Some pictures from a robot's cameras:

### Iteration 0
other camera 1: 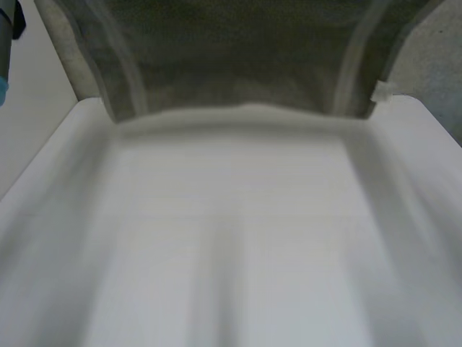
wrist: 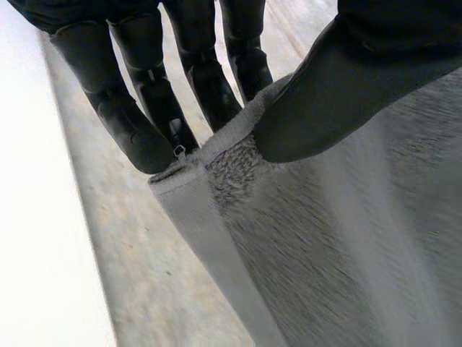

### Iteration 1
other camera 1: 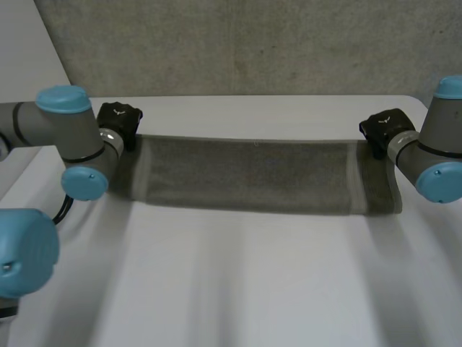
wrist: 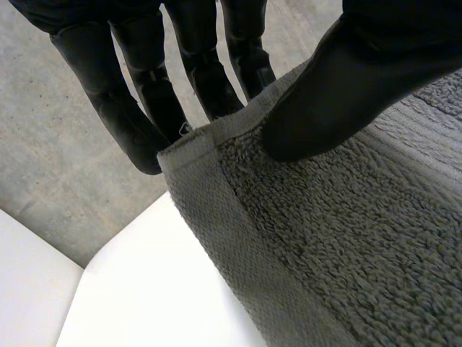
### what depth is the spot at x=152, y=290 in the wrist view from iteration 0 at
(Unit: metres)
0.506

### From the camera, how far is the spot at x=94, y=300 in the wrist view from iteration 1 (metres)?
0.366

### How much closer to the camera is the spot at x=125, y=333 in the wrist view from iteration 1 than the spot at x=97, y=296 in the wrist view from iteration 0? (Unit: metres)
0.227

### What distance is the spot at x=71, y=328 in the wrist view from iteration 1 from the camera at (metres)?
0.348

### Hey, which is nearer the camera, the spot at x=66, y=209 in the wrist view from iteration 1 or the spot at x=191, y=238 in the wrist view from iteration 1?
spot at x=191, y=238 in the wrist view from iteration 1

